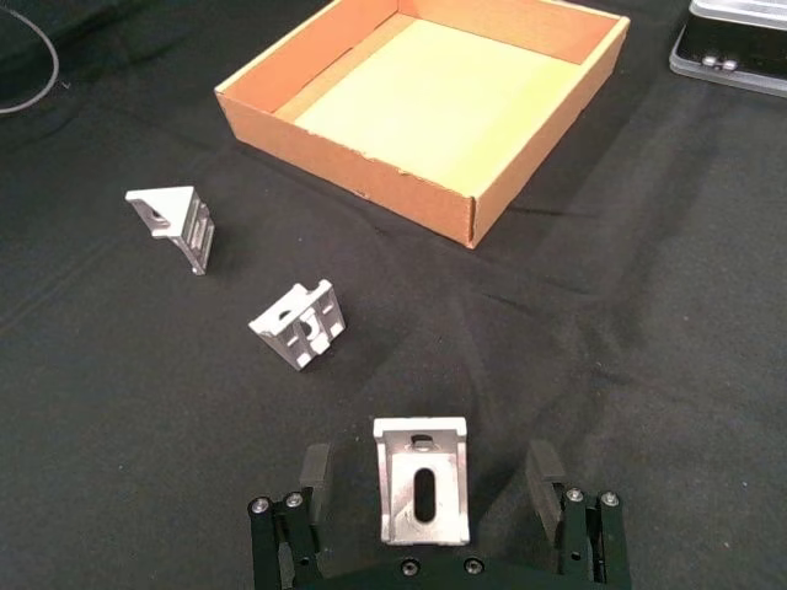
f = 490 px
The longest visible dimension of the angle iron at x=421, y=498 is 2.0 inches.
To grasp the angle iron at x=421, y=498, the gripper must open about 1.3 inches.
From the viewpoint of this photo, the angle iron at x=421, y=498 is 7.7 inches away.
